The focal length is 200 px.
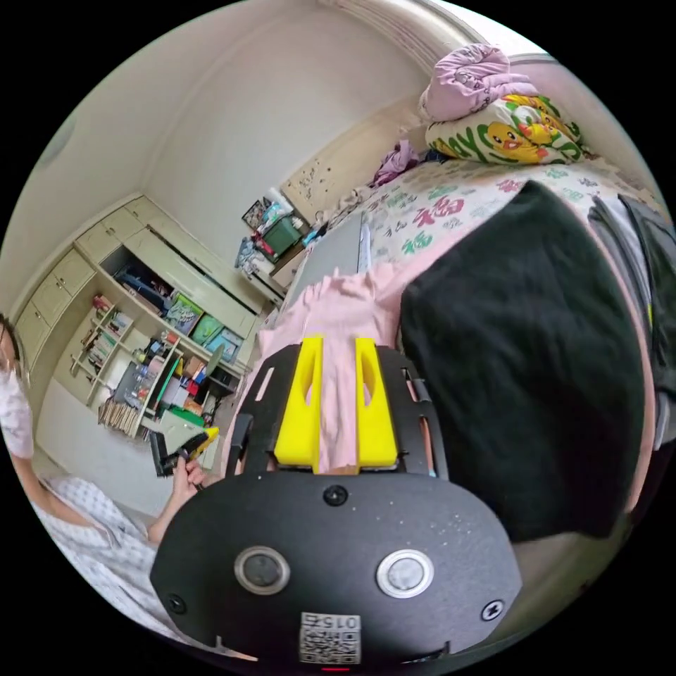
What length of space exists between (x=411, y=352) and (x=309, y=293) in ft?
2.328

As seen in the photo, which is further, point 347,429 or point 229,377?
point 229,377

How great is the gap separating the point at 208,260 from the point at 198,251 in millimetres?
233

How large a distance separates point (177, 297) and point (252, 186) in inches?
72.11

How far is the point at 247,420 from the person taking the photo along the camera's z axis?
2.73 inches

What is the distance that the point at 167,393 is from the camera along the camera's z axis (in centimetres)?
196.4

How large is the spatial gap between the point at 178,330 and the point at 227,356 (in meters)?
0.801

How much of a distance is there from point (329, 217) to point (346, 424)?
1988 mm

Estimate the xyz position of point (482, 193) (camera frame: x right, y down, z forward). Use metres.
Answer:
(0.584, -0.607, 0.541)

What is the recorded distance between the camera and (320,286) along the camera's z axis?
88.9cm

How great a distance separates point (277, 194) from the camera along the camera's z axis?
78.97 inches

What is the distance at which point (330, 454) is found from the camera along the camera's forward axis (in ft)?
1.221

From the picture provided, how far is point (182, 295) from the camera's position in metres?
2.237

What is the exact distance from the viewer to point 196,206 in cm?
205.9

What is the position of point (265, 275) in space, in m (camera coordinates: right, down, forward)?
(-0.964, -0.876, 2.401)

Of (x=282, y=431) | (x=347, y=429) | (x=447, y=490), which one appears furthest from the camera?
(x=347, y=429)

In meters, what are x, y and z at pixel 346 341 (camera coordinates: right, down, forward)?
(0.020, -0.002, 0.543)

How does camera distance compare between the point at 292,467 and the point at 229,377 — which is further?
the point at 229,377

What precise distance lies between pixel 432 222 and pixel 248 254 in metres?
2.313

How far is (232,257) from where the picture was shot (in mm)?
2753

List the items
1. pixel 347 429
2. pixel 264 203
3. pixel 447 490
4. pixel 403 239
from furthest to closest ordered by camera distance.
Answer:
1. pixel 264 203
2. pixel 403 239
3. pixel 347 429
4. pixel 447 490

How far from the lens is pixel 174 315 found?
7.004ft

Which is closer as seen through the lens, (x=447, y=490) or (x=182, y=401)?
(x=447, y=490)
